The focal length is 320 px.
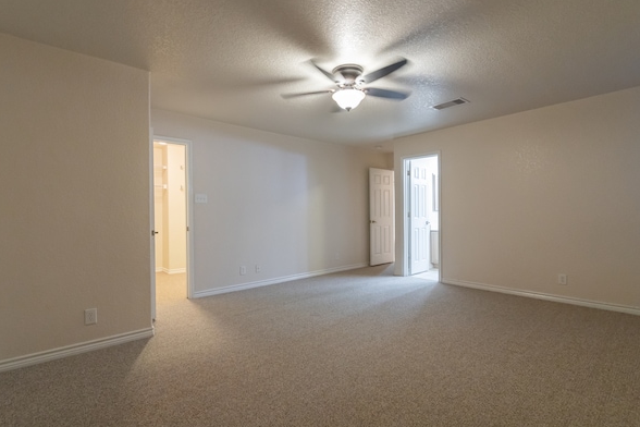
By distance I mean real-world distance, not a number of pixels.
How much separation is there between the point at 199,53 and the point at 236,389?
257 cm

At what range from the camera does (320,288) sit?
15.8 feet

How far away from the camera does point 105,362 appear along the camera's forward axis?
2436 mm

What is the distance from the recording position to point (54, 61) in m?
2.47

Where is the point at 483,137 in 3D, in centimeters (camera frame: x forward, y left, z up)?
(464, -235, 109)

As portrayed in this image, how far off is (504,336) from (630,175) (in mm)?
2351

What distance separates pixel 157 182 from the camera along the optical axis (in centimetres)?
640

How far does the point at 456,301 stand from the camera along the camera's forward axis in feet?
13.5

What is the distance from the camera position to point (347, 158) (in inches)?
251

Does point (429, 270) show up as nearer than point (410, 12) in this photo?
No

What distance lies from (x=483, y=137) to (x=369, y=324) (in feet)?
10.5

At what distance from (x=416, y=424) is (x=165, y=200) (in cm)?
598

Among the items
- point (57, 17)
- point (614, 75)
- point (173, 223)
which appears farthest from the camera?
point (173, 223)

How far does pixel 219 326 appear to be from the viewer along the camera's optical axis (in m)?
3.25

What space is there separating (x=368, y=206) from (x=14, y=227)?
5.57 meters

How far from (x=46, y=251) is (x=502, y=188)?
17.0ft

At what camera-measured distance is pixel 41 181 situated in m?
2.43

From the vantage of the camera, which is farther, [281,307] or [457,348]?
[281,307]

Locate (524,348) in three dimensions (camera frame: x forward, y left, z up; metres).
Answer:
(2.74, -1.72, -1.13)

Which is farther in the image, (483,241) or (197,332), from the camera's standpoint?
(483,241)

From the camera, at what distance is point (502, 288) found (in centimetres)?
452

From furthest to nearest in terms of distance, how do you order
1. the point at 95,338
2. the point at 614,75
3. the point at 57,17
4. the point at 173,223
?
the point at 173,223
the point at 614,75
the point at 95,338
the point at 57,17

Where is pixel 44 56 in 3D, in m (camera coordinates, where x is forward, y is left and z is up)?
(2.43, 2.19, 1.24)
